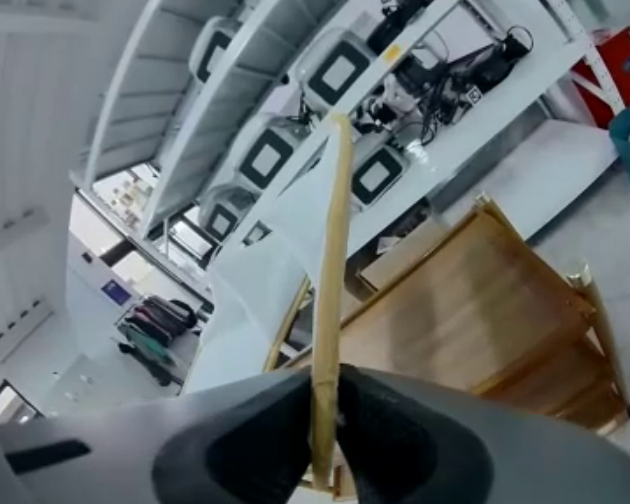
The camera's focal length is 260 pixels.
I want to know how far pixel <544, 209> is from the camera. A rough figure will do. Use a full sentence.
The depth of pixel <544, 209> is 33 inches.
How far from the camera would you say pixel <525, 366> is? A rough figure will do. Use a full sentence.
The camera sees pixel <525, 366> at a depth of 9 inches.
Could you tell me how far apart pixel <130, 322> and pixel <120, 202> really are? A rough figure will do. Use a full sentence.
The estimated distance from pixel <120, 202> to pixel <130, 322> is 119 inches.
Estimate how far pixel <544, 209> lies from pixel <269, 4> in the physical scene. A rough figure will do. Use a full sentence.
Between pixel <269, 4> and pixel <544, 209>, the distance is 49 inches.
Camera-to-pixel <120, 202> range? A rough figure will do. Use a full sentence.
Seen from the camera, pixel <120, 202> lies at a depth of 47 inches.
Not the pixel distance, the real one: how far is pixel <525, 366> from pixel <402, 187>? A rough figure will do. Use a full sentence.
The vector from pixel <525, 366> to pixel <402, 187> has a length of 35 inches.
Camera-to-pixel <402, 187> range? A rough figure will do. Use a full sentence.
Along the camera's viewing axis, pixel <402, 187> is 40 inches out.
